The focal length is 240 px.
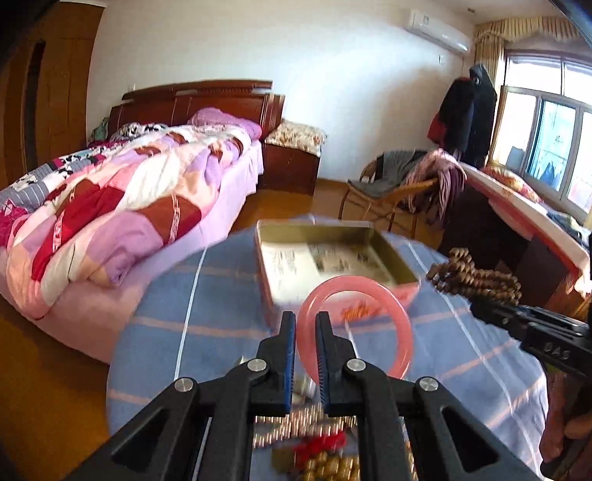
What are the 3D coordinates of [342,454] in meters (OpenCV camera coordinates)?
(0.036, 0.170, 0.129)

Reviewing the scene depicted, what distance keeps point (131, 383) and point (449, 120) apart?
2.529m

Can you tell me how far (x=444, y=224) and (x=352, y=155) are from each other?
5.098 ft

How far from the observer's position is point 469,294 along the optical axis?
15.2 cm

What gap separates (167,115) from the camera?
6.406 ft

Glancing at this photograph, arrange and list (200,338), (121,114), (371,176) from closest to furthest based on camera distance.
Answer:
1. (200,338)
2. (371,176)
3. (121,114)

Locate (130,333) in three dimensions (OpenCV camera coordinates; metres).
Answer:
(-0.177, 0.094, 0.193)

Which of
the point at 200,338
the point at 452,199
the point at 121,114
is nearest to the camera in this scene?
the point at 200,338

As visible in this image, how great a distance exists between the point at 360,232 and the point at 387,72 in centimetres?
248.5

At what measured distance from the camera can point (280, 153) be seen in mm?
2054

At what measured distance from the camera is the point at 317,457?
0.125 m

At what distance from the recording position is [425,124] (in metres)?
2.182

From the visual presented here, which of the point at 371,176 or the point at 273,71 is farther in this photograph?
the point at 273,71

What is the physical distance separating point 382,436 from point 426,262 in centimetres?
42.1

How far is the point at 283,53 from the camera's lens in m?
1.844

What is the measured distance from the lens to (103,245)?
0.402 metres

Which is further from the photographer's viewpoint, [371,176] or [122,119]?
[122,119]

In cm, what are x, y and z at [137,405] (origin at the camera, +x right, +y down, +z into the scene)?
(-14.1, 13.9, 13.3)

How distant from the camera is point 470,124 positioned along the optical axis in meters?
1.519

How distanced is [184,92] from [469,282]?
268.4cm

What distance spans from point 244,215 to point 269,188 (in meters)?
0.567

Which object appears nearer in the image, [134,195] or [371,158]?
[134,195]

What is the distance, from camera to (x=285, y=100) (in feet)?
6.944
